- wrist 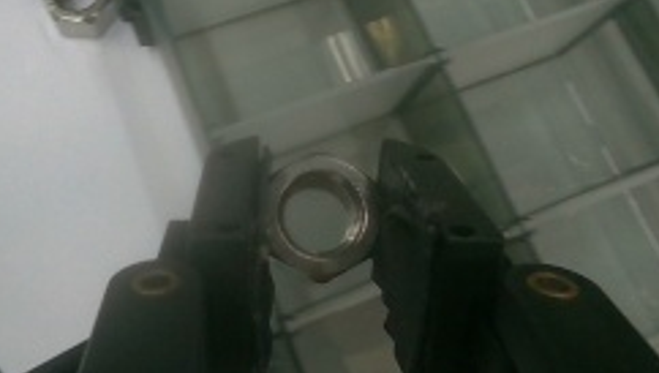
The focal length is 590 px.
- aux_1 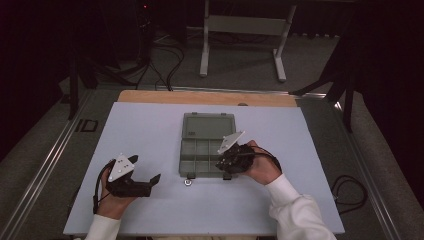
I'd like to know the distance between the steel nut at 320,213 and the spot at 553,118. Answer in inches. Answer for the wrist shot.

5.3 inches.

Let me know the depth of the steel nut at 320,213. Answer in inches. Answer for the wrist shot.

3.7 inches.

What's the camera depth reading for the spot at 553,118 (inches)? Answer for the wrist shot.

8.0 inches.

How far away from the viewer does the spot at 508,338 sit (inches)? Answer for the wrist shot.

2.8 inches.

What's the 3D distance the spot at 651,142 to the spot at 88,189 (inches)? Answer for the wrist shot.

7.2 inches.

